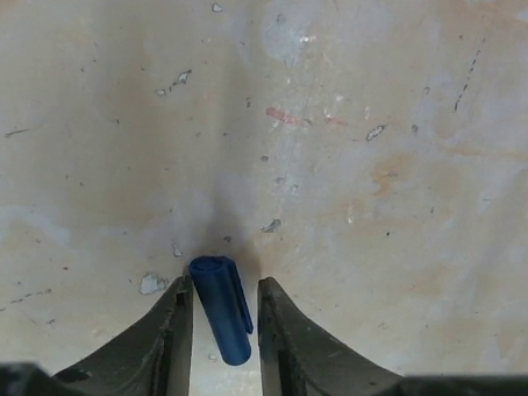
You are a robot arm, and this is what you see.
**teleop check: sideways distance from claw to the small blue pen cap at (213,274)?**
Left: 0.4 cm

